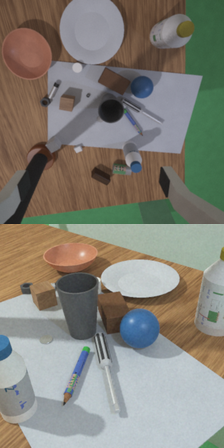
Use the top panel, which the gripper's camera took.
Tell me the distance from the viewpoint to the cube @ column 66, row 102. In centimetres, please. 48.1cm.
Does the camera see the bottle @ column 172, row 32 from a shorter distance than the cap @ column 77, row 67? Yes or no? Yes.
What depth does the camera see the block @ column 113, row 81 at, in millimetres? 475mm.
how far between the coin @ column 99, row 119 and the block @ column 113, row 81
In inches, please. 5.3in.
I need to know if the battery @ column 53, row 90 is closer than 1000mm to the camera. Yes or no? Yes.
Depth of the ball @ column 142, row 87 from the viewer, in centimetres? 45.9cm.
